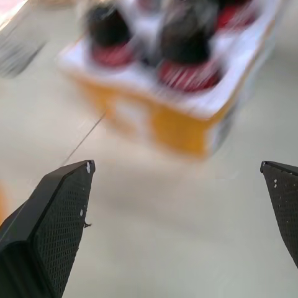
How far back from the lens is the point at (168, 65)? -> ~19.8 centimetres
What is the depth value of the point at (66, 257)? -> ~7.2 centimetres
Between the point at (67, 192) and the point at (205, 77), what's closest to the camera? -> The point at (67, 192)
Range to the point at (193, 96)? -> ~19.8 centimetres
